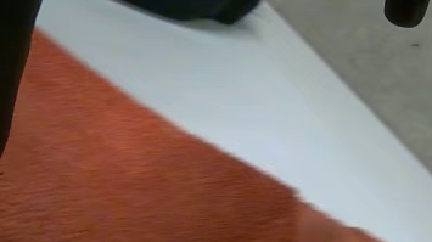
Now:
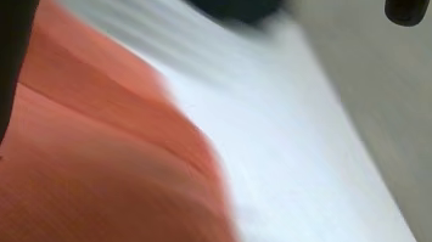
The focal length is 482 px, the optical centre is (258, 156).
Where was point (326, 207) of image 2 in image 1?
[310, 177]
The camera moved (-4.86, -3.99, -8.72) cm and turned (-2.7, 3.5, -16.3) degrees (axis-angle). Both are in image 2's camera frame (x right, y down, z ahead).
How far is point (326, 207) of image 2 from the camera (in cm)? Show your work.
In image 1: (310, 177)
Lens distortion: small
With the camera's turn undone = (310, 177) rotated by (2.7, -3.5, 16.3) degrees = (276, 164)
Parallax in x = 276 - 326 = -50 px
Pixels from centre = 276 - 258 = 18 px
Depth = (focal length · move right - pixels from centre · move ahead) / parallax = (482 · (-4.86) - 18 · (-8.72)) / (-50) = (-2342.52 - (-156.96)) / (-50) = -2185.56 / (-50) = 43.7 cm
